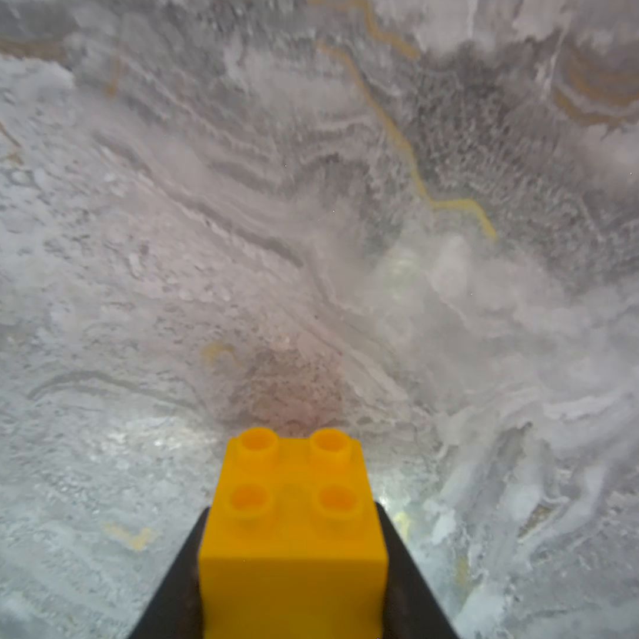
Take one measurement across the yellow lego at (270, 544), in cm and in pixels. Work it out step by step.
Physical size ≈ 3.1 cm
Edge pixels: (201, 544), (384, 544)
Size in pixels = 384 − 201 = 183 px
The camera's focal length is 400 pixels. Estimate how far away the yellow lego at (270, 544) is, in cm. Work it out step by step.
Depth = focal length × physical size / size in pixels = 400 × 3.1 / 183 = 6.8 cm
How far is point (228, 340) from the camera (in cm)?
10.9
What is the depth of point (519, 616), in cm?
12.9
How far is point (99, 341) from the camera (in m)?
0.109
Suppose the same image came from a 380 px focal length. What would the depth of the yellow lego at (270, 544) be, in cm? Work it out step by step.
Depth = focal length × physical size / size in pixels = 380 × 3.1 / 183 = 6.4 cm
